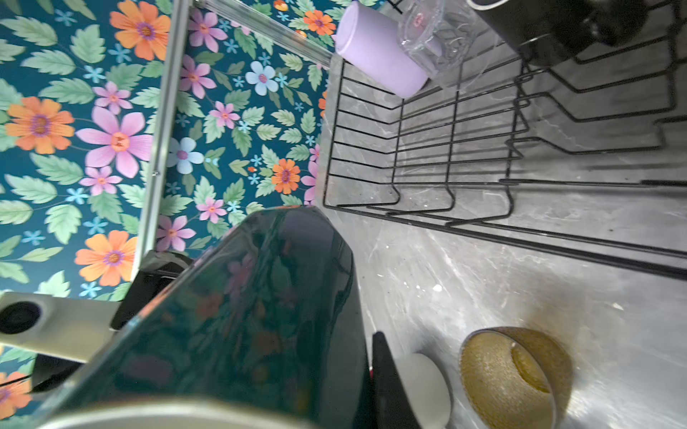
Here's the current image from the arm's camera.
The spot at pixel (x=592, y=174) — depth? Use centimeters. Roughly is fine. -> 22 cm
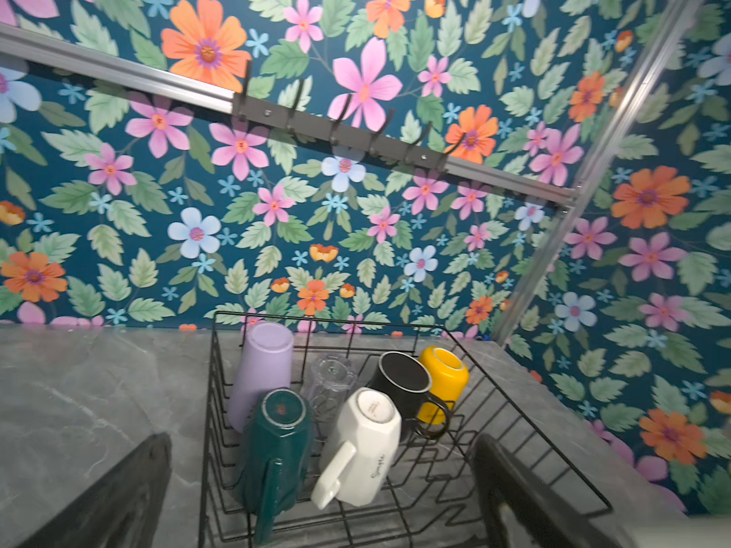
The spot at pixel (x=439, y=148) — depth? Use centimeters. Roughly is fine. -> 64 cm
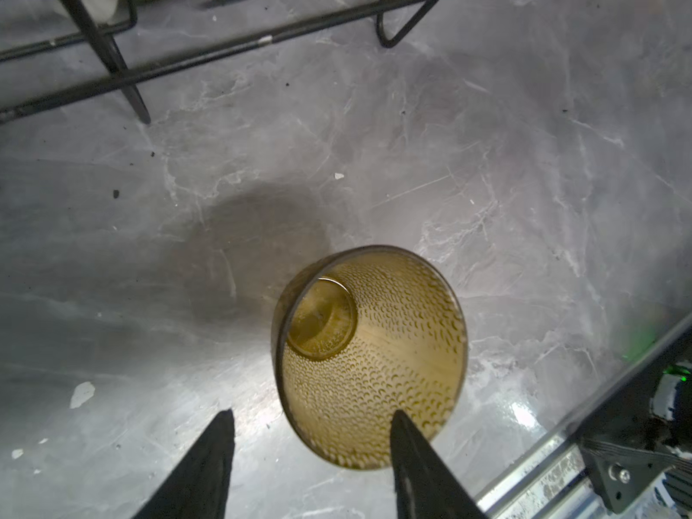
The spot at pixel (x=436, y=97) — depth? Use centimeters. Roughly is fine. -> 21 cm
